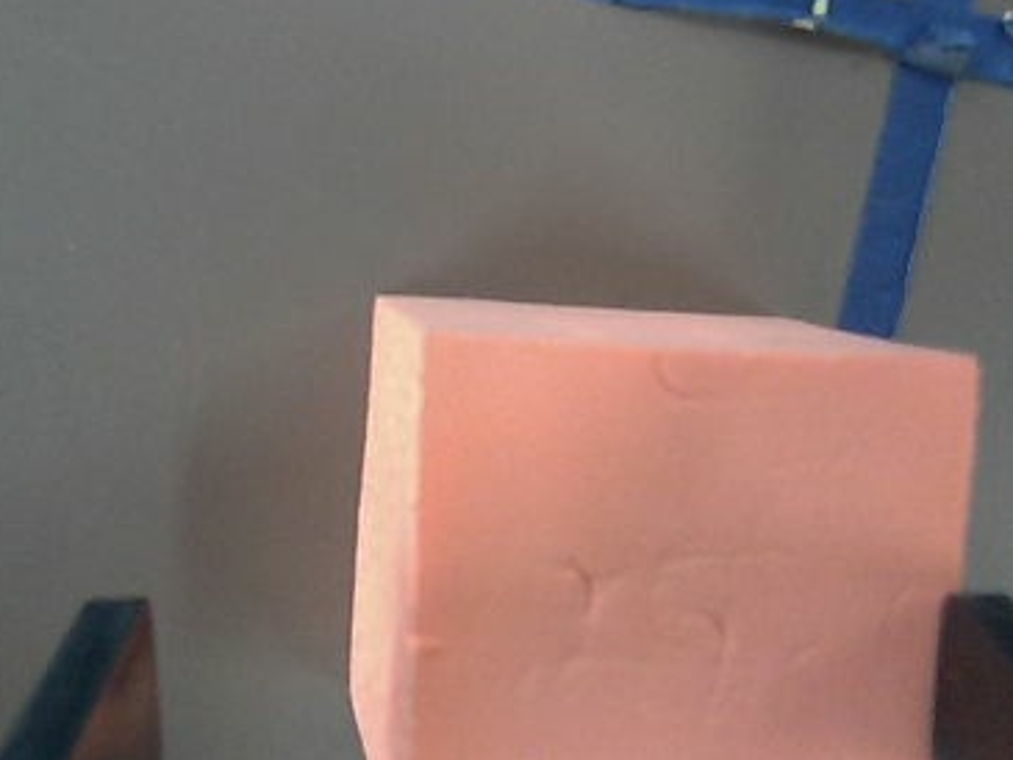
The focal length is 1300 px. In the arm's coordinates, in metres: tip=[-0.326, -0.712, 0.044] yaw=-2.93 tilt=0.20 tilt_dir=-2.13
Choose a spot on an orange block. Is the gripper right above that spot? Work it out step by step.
Orange block: pixel (661, 539)
Spot straight below the gripper: (540, 634)
Offset right in the picture ≈ 0.009 m
Offset up in the picture ≈ 0.017 m
Picture right, in the arm's axes = (cos(yaw), sin(yaw)) = (cos(-2.93), sin(-2.93)) = (-0.978, -0.210)
Picture up, in the arm's axes = (-sin(yaw), cos(yaw)) = (0.210, -0.978)
Move = offset right × picture right + offset up × picture up = 0.009 × (-0.978, -0.210) + 0.017 × (0.210, -0.978) = (-0.005, -0.019) m
Goal = tip + move = (-0.326, -0.712) + (-0.005, -0.019) = (-0.331, -0.731) m
Length of the move = √((-0.005)² + (-0.019)²) = 0.01965 m
Lined up (within 0.02 m)? 0.01965 < 0.02, so yes
